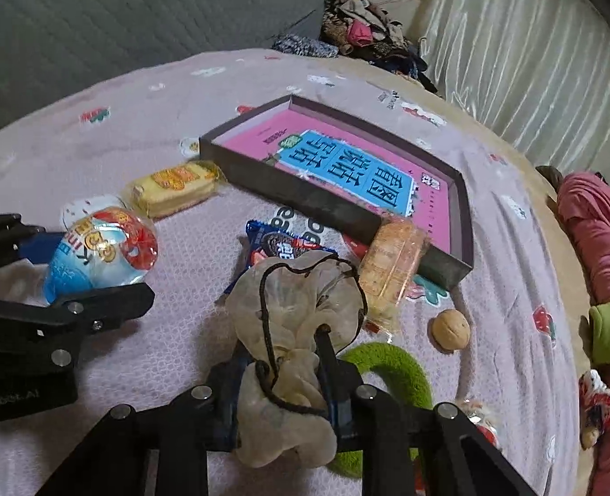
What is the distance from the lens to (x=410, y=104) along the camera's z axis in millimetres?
691

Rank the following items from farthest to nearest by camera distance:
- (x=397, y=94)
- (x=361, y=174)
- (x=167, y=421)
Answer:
(x=397, y=94) > (x=361, y=174) > (x=167, y=421)

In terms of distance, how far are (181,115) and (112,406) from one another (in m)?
0.373

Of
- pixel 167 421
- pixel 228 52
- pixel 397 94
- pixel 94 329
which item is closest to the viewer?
pixel 167 421

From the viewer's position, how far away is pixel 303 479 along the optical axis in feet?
0.328

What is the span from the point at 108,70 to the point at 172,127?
0.452 metres

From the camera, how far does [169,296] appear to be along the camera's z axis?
0.521 ft

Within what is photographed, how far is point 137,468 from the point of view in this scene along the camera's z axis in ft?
0.133

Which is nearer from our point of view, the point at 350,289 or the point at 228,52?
the point at 350,289

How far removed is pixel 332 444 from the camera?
61mm

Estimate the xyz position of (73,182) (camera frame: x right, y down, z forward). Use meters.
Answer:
(-0.236, -0.075, 0.198)

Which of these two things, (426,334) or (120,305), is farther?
(426,334)

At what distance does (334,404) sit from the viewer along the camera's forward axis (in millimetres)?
71

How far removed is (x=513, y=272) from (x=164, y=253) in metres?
0.397

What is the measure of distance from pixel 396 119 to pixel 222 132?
39.2 cm

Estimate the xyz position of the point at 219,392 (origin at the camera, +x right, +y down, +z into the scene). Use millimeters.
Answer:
(-26, 45, 73)

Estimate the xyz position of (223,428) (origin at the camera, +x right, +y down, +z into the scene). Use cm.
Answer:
(-2.2, 5.1, 6.2)

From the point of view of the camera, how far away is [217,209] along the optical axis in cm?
23.3

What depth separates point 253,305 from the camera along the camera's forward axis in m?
0.106

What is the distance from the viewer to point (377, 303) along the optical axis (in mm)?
172

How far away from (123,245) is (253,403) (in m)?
0.094

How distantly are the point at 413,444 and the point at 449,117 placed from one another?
3.670 ft

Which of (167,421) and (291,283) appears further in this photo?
(291,283)
